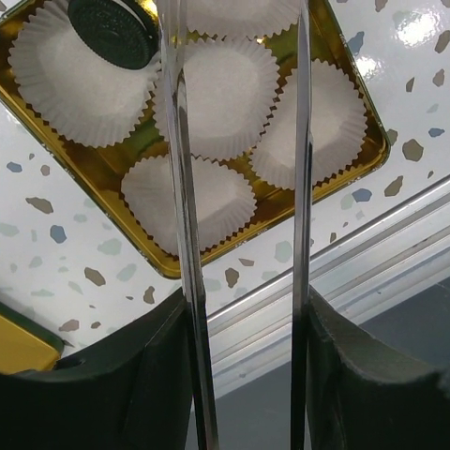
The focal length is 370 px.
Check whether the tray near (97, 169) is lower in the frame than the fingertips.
No.

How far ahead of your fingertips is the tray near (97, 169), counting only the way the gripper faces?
Ignoring sideways offset, the tray near (97, 169) is ahead of the fingertips along the tool axis by 0.101 metres.

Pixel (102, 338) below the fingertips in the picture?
Yes.

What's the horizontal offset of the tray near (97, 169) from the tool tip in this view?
With respect to the gripper tips, the lateral displacement of the tray near (97, 169) is 0.099 metres left.

